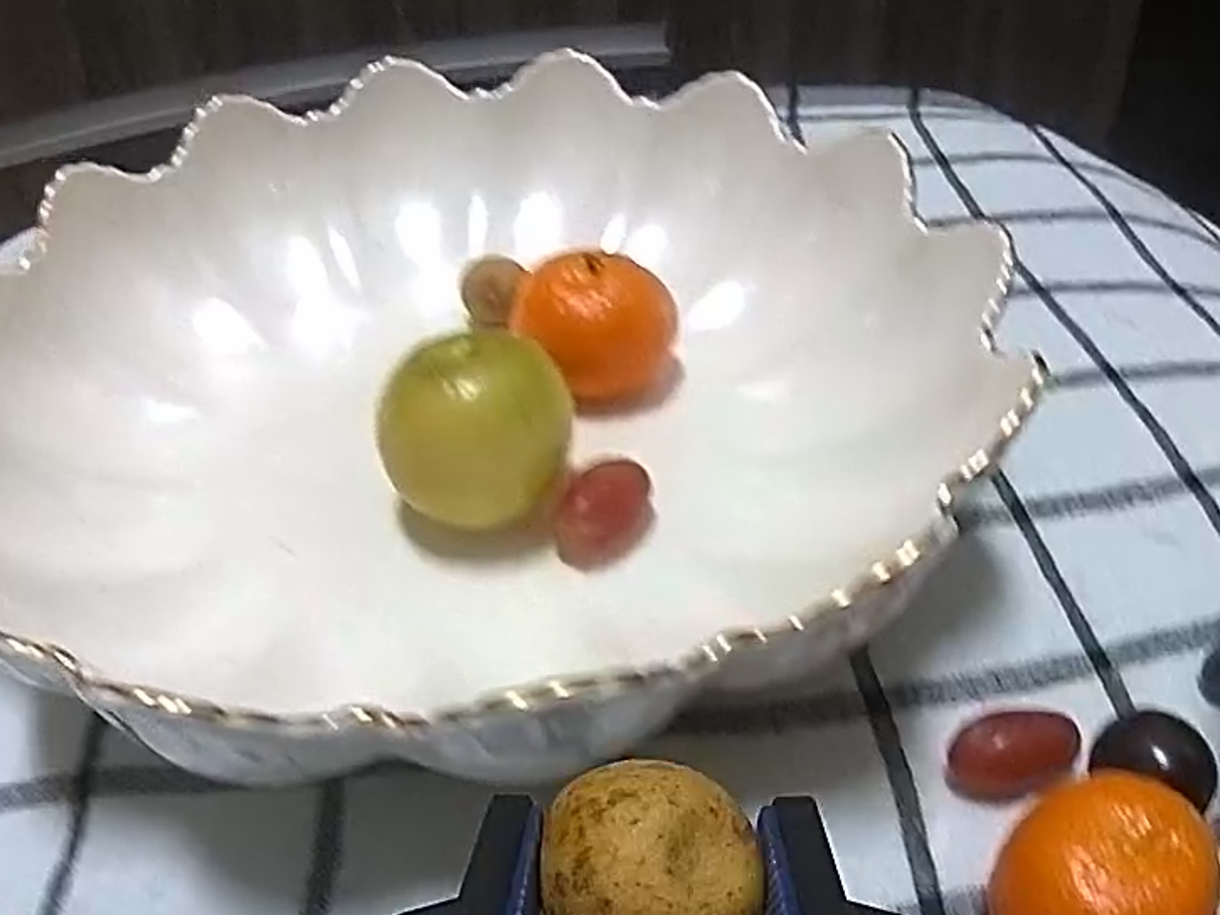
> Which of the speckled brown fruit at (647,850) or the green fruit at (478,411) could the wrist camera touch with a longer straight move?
the green fruit
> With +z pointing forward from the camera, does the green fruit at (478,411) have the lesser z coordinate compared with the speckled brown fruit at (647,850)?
no
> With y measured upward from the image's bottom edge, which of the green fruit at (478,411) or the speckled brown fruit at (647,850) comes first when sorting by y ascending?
the speckled brown fruit
